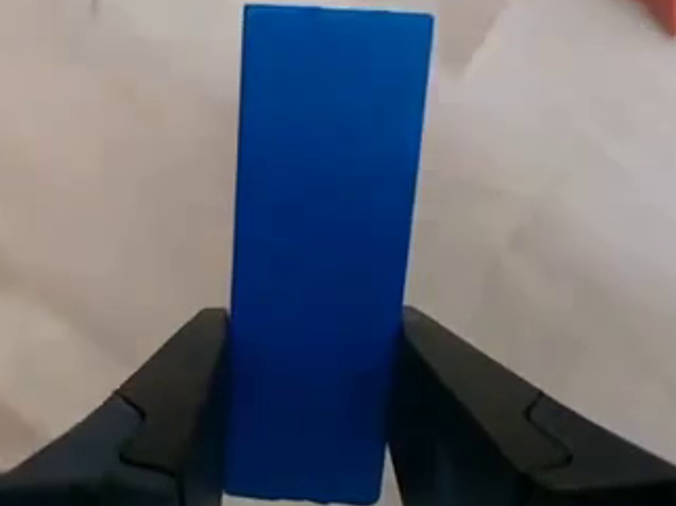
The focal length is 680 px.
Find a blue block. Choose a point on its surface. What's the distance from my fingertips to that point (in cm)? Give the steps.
Where the fingertips would meet: at (307, 331), depth ≈ 10.9 cm
Blue block: at (332, 61), depth ≈ 9.0 cm
Forward = object depth − fingertip depth = 9.0 − 10.9 = -1.9 cm
Right of the fingertips ≈ 0.1 cm
Down from the fingertips ≈ -3.9 cm
Straight-line distance = √(forward² + right² + down²) = √((-1.9)² + 0.1² + (-3.9)²) = 4.3 cm
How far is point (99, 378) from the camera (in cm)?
24.6
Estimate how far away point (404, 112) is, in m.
0.09
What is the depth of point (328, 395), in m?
0.10
